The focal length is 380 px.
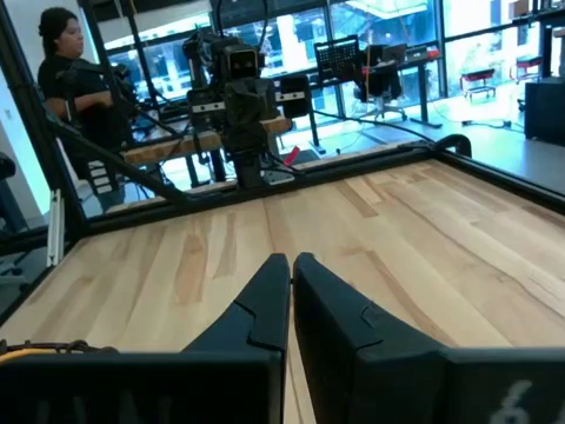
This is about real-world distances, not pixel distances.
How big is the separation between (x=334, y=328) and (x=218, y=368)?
36 millimetres

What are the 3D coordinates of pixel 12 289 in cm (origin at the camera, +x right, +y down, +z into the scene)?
(-198.0, 56.5, 268.6)

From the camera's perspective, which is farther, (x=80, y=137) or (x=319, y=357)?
(x=80, y=137)

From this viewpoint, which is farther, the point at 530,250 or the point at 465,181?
the point at 465,181

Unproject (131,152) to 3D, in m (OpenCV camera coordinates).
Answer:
(-0.714, -0.280, 1.770)

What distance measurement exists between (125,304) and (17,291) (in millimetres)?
2789

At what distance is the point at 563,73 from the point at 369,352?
4.290 meters

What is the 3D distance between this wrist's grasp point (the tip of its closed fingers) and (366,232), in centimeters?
45.0

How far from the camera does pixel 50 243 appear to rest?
0.675 meters

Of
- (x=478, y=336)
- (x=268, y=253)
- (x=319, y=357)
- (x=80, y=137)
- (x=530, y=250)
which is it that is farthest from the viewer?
(x=80, y=137)

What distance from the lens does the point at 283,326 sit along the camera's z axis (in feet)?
0.219

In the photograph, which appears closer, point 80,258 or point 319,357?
point 319,357

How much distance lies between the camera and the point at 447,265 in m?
0.434

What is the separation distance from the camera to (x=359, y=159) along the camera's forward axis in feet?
2.724

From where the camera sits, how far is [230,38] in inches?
22.75

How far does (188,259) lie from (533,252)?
44.0cm

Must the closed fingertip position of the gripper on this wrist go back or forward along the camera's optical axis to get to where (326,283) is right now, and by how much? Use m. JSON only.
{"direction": "back", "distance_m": 0.024}

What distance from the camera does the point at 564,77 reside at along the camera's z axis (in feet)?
10.632

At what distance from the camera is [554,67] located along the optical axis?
13.097 feet

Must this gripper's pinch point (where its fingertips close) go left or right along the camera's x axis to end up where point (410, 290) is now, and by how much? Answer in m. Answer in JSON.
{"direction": "right", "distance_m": 0.127}

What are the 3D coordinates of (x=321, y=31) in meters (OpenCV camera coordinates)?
(0.439, -2.046, 4.364)

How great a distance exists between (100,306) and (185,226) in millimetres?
243

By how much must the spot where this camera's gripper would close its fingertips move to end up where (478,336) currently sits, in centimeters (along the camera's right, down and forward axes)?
(16.0, 8.6, 22.1)

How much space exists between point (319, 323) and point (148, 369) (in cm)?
4.7

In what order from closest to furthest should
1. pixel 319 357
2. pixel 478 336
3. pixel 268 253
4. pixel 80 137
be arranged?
pixel 319 357 → pixel 478 336 → pixel 268 253 → pixel 80 137

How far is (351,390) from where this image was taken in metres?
0.061

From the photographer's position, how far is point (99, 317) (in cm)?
46.8
